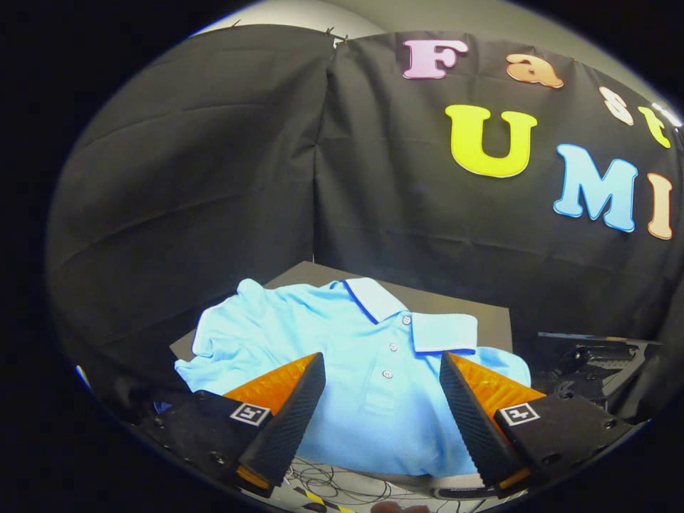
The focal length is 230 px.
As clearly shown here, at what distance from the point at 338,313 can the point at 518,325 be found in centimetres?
81.1

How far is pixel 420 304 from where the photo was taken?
30.5 cm

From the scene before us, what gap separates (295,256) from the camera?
2.870 feet

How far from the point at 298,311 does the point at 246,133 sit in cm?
68.7

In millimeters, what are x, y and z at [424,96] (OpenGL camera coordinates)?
(254, 679, -617)

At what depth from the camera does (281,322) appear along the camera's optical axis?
256 millimetres

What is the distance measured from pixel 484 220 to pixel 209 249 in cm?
92.0

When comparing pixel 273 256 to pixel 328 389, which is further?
pixel 273 256

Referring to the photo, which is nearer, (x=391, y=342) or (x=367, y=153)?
(x=391, y=342)

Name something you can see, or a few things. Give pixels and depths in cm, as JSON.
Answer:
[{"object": "dark board", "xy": [467, 307], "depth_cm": 28.8}, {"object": "light-blue polo shirt", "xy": [360, 377], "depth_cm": 17.8}]

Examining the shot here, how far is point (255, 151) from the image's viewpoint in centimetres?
65.9

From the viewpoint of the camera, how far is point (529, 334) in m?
0.64

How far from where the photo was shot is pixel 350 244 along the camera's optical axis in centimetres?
87.7

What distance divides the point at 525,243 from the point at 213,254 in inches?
41.14

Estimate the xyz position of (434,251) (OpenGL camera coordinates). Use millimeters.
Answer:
(331, 24, -790)

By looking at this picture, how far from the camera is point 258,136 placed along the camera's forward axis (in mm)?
643

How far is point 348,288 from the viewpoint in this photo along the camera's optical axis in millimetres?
302

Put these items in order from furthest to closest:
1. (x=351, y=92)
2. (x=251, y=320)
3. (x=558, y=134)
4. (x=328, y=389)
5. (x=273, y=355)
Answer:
(x=351, y=92)
(x=558, y=134)
(x=251, y=320)
(x=273, y=355)
(x=328, y=389)
